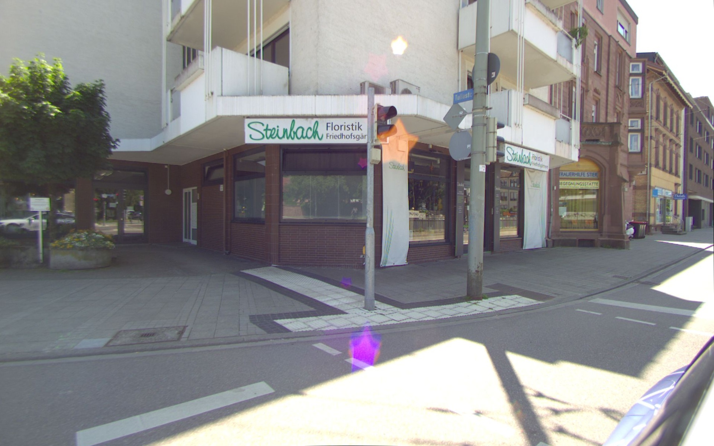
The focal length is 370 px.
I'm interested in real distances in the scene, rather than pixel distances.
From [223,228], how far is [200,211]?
2.63 m

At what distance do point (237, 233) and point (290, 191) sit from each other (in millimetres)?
2747

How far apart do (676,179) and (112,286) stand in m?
44.5

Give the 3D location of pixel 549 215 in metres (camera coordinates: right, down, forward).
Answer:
(8.58, -0.12, 16.05)

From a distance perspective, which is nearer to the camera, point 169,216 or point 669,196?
point 169,216

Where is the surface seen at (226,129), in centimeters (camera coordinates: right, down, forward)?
(-312, -212, 916)

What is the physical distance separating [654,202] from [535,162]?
25646mm

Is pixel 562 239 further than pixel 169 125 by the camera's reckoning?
Yes

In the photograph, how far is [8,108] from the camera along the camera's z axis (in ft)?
25.4

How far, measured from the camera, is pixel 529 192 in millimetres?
14667

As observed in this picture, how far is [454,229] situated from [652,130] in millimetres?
27809

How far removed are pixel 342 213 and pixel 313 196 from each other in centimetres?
87

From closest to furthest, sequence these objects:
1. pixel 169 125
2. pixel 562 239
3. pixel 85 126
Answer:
pixel 85 126 → pixel 169 125 → pixel 562 239

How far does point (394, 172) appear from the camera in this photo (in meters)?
9.45

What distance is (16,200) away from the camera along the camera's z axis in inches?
644

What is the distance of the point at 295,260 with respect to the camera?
955 centimetres

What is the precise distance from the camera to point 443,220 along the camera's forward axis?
1143cm

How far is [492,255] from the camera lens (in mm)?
12132

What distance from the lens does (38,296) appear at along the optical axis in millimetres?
6184

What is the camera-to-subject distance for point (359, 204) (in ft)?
31.2

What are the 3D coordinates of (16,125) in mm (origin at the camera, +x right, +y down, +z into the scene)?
(-7167, -1906, 7871)

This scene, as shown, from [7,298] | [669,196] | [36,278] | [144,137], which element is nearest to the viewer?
[7,298]

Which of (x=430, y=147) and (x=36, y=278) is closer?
(x=36, y=278)
